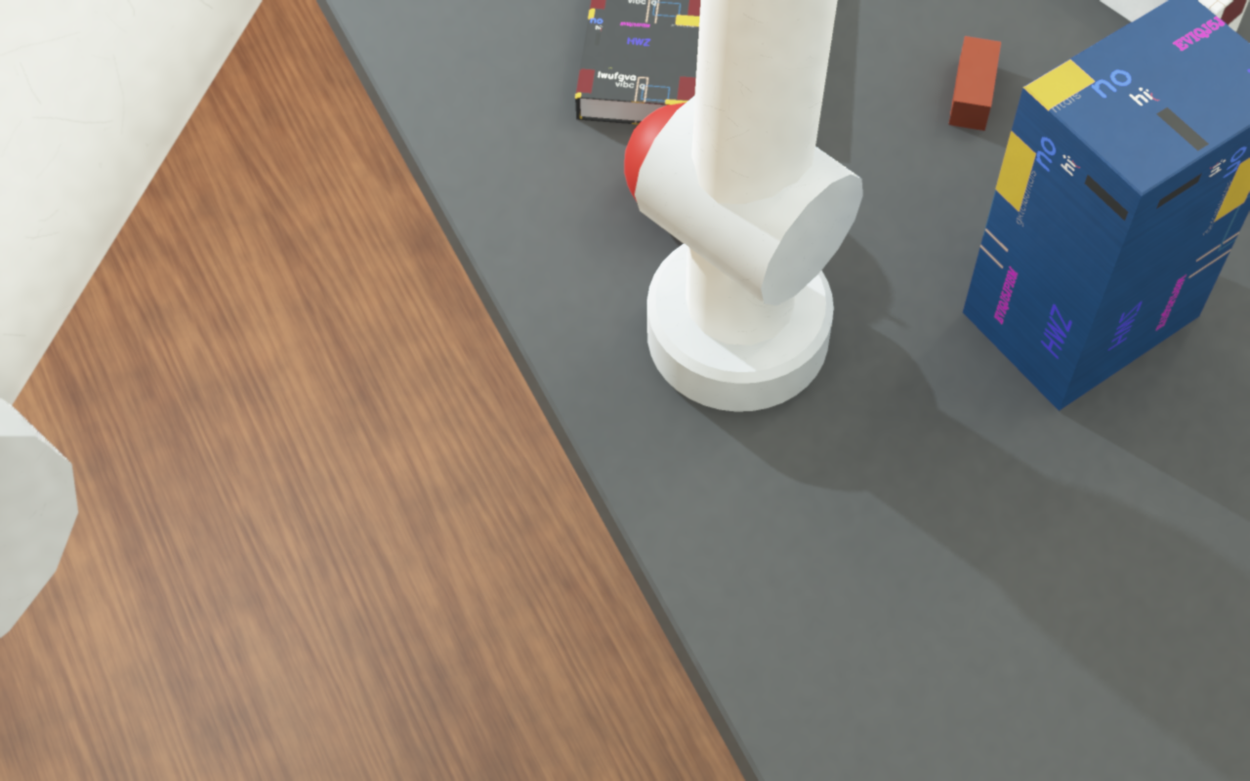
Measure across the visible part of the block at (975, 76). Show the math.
Actual span ≈ 5.2 cm
Endpoints: (967, 127), (982, 39)
Apparent span = √((982 - 967)² + (127 - 39)²) = 89 px
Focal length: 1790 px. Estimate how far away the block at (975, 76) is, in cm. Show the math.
Depth = focal length × actual span / apparent span = 1790 × 5.2 / 89 = 104.6 cm
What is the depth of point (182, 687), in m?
1.657
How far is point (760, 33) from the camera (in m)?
0.694
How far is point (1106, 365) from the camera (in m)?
0.891
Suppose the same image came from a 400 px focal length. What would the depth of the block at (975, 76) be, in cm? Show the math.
Depth = focal length × actual span / apparent span = 400 × 5.2 / 89 = 23.4 cm
